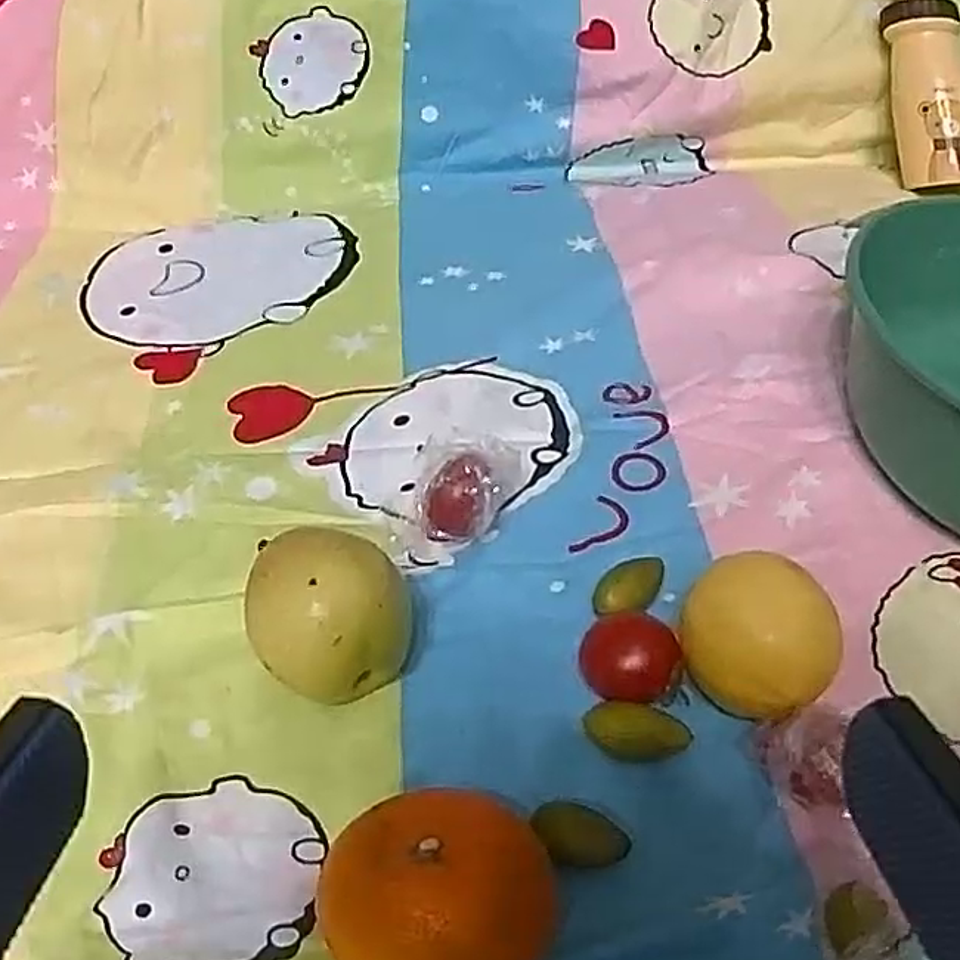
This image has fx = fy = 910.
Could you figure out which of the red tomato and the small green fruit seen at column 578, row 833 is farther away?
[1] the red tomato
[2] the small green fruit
[1]
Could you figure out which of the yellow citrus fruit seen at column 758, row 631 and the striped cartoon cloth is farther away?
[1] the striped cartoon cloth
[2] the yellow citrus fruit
[1]
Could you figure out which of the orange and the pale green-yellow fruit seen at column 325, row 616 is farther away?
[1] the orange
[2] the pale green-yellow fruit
[2]
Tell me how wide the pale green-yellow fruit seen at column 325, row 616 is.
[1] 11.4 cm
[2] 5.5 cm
[2]
